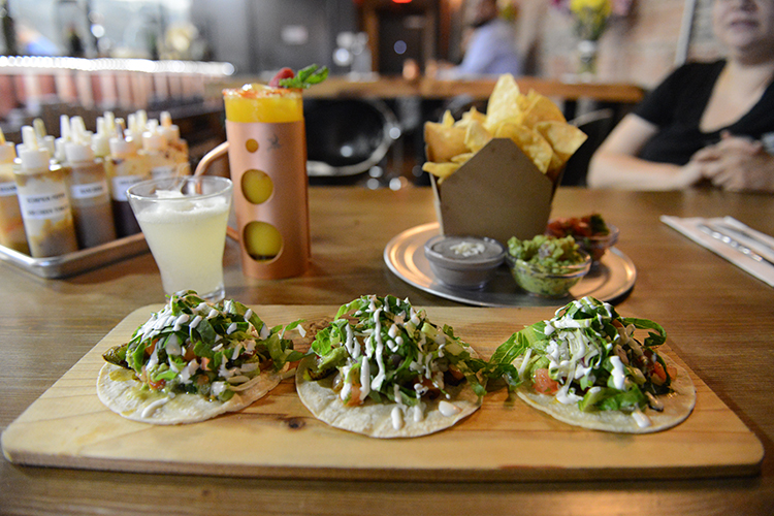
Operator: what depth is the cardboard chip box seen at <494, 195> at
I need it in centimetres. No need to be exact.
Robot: 57 cm
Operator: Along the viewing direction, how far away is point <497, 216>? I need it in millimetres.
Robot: 581 mm
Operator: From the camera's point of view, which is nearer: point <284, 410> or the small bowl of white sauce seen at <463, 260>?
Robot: point <284, 410>
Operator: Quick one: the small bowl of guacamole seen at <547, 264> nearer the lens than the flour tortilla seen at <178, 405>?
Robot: no
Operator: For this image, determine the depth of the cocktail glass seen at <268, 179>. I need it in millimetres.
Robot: 537 mm
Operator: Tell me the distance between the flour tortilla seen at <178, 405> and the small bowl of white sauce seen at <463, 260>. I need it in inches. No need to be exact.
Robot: 10 in
